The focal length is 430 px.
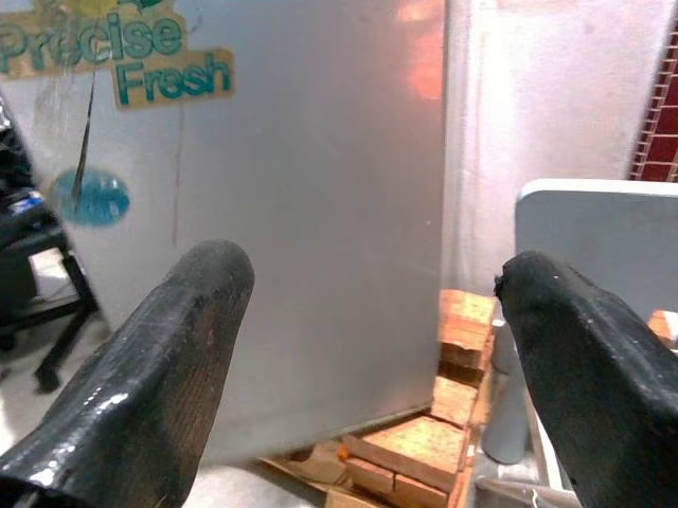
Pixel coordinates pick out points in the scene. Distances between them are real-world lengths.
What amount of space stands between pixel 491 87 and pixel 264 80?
0.599m

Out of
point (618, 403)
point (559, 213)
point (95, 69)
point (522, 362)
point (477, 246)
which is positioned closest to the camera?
point (618, 403)

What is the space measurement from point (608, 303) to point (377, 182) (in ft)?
1.351

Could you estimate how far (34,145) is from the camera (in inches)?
15.66

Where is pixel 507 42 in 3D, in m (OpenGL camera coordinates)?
(0.315, 0.384, -0.796)

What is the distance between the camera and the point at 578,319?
2.80 inches

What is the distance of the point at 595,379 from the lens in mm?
68

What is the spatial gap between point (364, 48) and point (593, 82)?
1.803ft

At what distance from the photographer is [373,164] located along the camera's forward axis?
1.523 ft

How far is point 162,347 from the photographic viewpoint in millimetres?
61

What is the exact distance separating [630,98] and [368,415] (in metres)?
0.702

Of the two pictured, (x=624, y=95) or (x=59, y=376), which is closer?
(x=624, y=95)

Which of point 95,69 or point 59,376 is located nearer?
point 95,69

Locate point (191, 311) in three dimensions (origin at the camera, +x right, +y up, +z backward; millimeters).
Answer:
(-24, -10, -69)

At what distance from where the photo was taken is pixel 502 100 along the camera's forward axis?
840 millimetres

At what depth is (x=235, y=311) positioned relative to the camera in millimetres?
90

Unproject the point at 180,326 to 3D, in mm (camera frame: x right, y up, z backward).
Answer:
(-24, -12, -66)

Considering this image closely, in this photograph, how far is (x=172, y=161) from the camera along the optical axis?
424 millimetres

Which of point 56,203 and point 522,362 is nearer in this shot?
point 522,362

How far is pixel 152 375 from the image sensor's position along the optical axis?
5.8cm

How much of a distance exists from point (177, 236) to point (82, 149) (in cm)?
12.2

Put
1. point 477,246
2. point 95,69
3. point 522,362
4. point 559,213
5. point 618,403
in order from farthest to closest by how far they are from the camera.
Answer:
point 477,246 > point 559,213 > point 95,69 > point 522,362 > point 618,403

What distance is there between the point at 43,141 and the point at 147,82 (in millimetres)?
115
